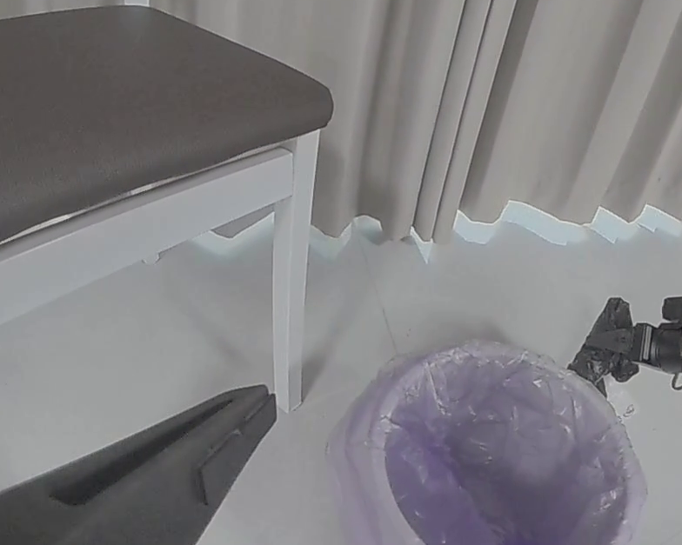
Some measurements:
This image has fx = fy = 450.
Quick one: depth of pixel (139, 37) (centimetres)? -> ~38.5 cm
I need to know if pixel (425, 19) is closer than 130 cm to the camera. -> yes
What is the true 3D distance from pixel (607, 49) to pixel (139, 37) (centimetres)? -> ~84.1 cm
Which is the far one, pixel (376, 398) or pixel (607, 49)? -> pixel (607, 49)
Check if pixel (484, 96) is closer to camera than pixel (494, 479). -> no
Quick one: depth of pixel (410, 348) (centimetres)? -> ~73.6 cm
Give the 3D distance separating pixel (425, 19) and pixel (484, 96). Report lengths in centimetres. -> ~17.3 cm
